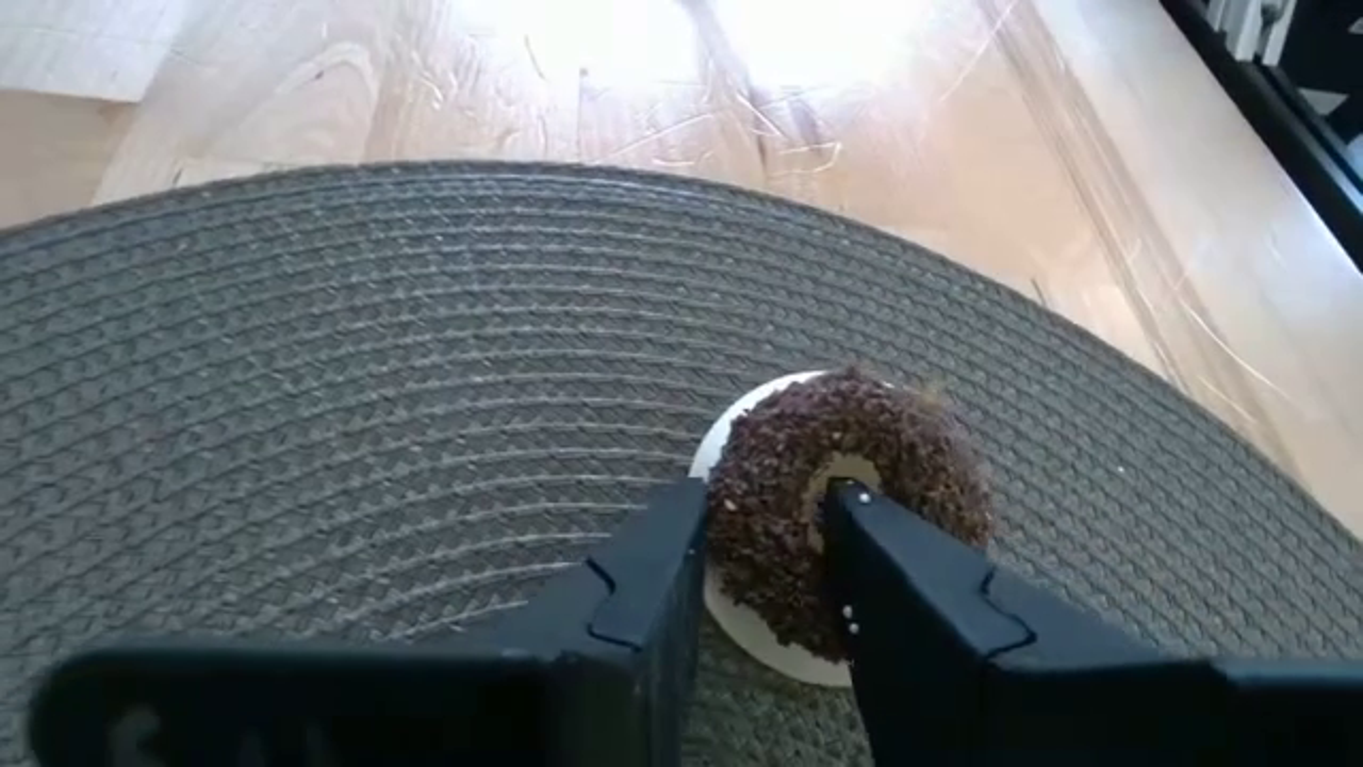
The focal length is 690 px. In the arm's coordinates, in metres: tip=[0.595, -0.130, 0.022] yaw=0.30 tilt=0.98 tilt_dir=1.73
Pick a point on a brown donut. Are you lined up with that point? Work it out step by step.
Brown donut: at (840, 416)
Where the gripper would land if it went straight down: (751, 511)
Error right in the image ≈ 0.008 m
Error up in the image ≈ 0.006 m
Image right, in the arm's axes = (cos(yaw), sin(yaw)) = (cos(0.30), sin(0.30)) = (0.955, 0.296)
Image up, in the arm's axes = (-sin(yaw), cos(yaw)) = (-0.296, 0.955)
Move = error right × image right + error up × image up = 0.008 × (0.955, 0.296) + 0.006 × (-0.296, 0.955) = (0.006, 0.008) m
Target = tip + move = (0.595, -0.130) + (0.006, 0.008) = (0.601, -0.122) m
Length of the move = √(0.006² + 0.008²) = 0.010 m
Lined up (within 0.02 m)? 0.010 < 0.02, so yes
